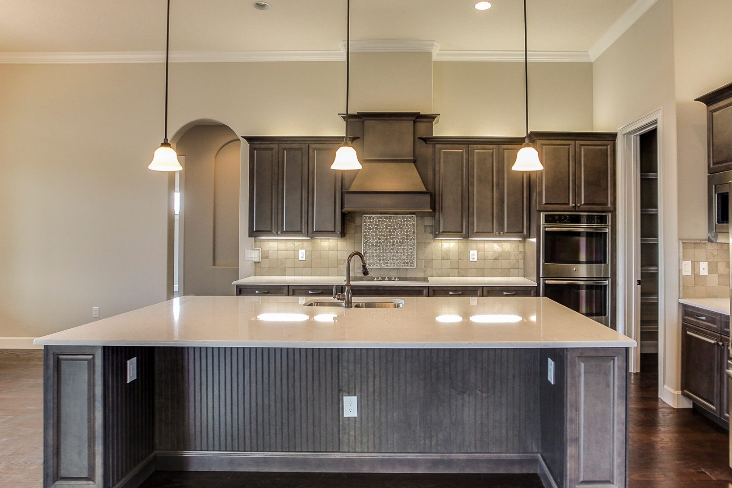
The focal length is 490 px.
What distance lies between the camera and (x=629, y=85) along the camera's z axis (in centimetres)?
449

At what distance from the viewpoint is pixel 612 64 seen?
16.0 feet

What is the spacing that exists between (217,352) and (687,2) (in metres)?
4.30

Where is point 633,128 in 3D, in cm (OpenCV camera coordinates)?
(248, -107, 441)

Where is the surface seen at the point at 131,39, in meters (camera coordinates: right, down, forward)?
(-2.46, -2.16, 5.28)

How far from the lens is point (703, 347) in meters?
3.35

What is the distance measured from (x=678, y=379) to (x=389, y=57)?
4.09 meters

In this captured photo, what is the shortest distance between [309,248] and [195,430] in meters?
2.91

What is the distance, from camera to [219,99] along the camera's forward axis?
18.5 ft

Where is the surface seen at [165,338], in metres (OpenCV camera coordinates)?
(-0.88, 0.42, 2.22)

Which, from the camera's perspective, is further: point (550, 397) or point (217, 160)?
point (217, 160)

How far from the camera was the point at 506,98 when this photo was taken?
5.46 meters

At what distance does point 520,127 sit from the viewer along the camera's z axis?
5.47 meters

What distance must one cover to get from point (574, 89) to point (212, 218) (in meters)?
4.99

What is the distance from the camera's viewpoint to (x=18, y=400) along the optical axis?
404 cm

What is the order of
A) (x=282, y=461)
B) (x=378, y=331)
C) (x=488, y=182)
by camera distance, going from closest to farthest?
1. (x=378, y=331)
2. (x=282, y=461)
3. (x=488, y=182)

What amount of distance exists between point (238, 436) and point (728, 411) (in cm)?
291

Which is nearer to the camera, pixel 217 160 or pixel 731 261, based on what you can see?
pixel 731 261

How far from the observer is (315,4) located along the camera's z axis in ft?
14.4

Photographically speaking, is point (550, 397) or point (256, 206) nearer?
point (550, 397)

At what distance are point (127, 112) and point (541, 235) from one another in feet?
15.6

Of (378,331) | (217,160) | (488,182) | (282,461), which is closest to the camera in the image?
(378,331)

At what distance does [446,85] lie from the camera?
5503mm
